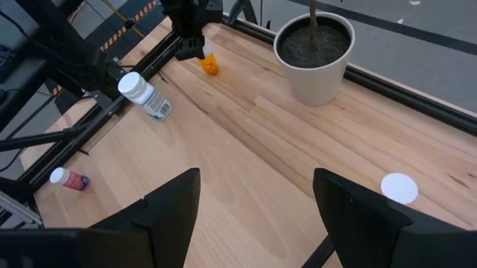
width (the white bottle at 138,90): 4cm
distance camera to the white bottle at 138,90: 36cm
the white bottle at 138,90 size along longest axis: 9cm
